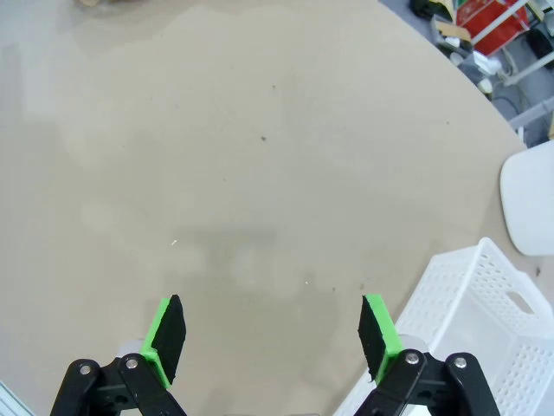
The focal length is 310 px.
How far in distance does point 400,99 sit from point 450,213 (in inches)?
5.12

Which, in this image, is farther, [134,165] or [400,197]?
[400,197]

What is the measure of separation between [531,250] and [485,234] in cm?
7.4

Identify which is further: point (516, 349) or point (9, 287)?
point (516, 349)

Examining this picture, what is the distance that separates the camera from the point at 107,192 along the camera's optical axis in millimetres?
233

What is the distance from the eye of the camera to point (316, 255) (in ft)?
0.852

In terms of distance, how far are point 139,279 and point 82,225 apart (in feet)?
0.219

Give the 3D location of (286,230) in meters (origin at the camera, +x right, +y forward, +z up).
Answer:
(0.007, 0.258, -0.012)

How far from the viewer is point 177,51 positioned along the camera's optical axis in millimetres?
260

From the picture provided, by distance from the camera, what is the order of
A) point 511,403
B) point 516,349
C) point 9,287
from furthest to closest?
point 516,349, point 511,403, point 9,287

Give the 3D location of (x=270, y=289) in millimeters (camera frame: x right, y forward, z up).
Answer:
(-5, 249, -60)

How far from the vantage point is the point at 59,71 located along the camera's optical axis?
23.5cm

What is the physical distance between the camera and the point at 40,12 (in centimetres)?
23.6

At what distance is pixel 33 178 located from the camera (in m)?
0.220

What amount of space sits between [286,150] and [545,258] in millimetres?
386

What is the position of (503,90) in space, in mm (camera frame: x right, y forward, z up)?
(1467, 1556, 805)

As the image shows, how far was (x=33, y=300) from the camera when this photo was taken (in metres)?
0.207

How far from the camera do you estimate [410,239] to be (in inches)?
10.98

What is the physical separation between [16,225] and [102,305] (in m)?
0.111

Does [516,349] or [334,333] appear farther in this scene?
[516,349]

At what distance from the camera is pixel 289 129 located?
0.270 meters

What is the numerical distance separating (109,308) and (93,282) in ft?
0.079

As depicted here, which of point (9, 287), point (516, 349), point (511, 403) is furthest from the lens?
point (516, 349)
